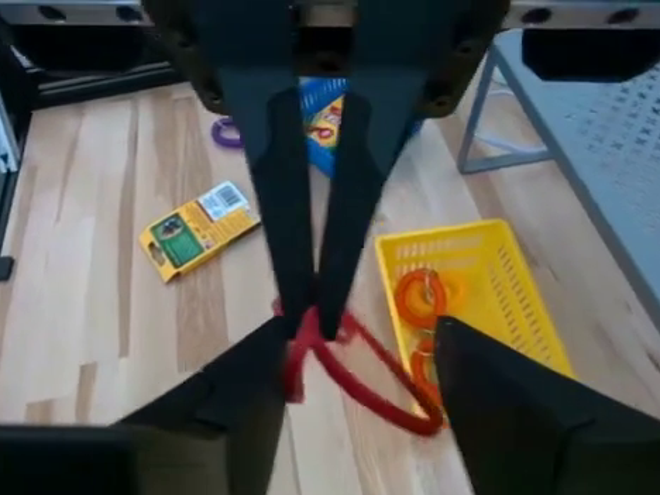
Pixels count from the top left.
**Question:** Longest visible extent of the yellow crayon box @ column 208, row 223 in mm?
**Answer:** 112 mm.

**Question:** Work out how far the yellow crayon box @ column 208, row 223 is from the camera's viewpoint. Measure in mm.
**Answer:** 468 mm.

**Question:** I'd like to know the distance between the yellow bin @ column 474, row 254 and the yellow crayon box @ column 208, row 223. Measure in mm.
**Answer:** 262 mm.

